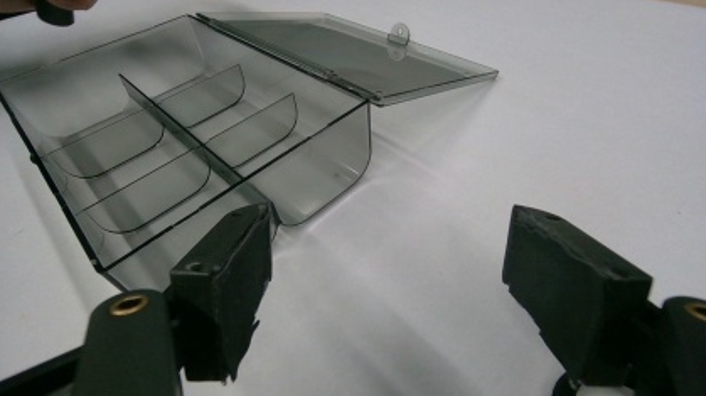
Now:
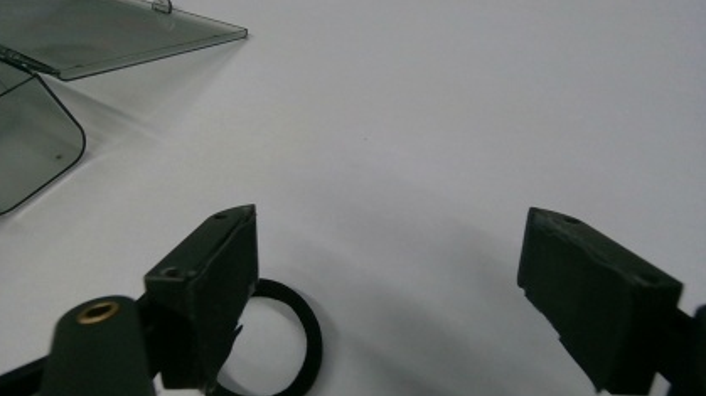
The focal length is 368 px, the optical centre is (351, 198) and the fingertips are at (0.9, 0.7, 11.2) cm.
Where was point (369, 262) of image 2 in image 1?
out of view
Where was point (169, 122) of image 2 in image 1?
[434, 154]
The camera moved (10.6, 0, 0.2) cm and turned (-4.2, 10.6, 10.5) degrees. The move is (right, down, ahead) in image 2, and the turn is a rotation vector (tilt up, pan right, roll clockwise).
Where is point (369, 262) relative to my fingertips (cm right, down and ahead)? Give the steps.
Same point in image 1: out of view, so can't triangulate
Depth: about 14.5 cm
Right of the camera = (x - centre x) * depth / focal length = (369 - 351) * 14.5 / 368 = 0.7 cm
Down from the camera = (y - centre y) * depth / focal length = (262 - 198) * 14.5 / 368 = 2.5 cm
Offset = (right, down, depth) - fingertips = (0.7, 2.5, 14.5) - (0.9, 0.7, 11.2) = (-0.2, 1.8, 3.3) cm
Between the fingers? no
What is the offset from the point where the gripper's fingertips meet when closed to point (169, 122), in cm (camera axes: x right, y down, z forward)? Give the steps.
Same point in image 1: (434, 154)
Lens distortion: small
Corrected for the turn = (434, 154) rotated by (4.2, -10.6, -10.5) degrees = (354, 120)
Disparity in x = 354 - 169 = 185 px
Pixels from centre = 354 - 351 = 3 px
Depth = (focal length * move right - pixels from centre * move ahead) / disparity = (368 * 10.6 - 3 * 0.2) / 185 = (3900.8 - 0.6) / 185 = 3900.2 / 185 = 21.1 cm
Right of the camera = (x - centre x) * depth / focal length = (169 - 351) * 21.1 / 368 = -10.4 cm
Down from the camera = (y - centre y) * depth / focal length = (122 - 198) * 21.1 / 368 = -4.4 cm
Offset = (right, down, depth) - fingertips = (-10.4, -4.4, 21.1) - (0.9, 0.7, 11.2) = (-11.3, -5.1, 9.9) cm
Between the fingers? no
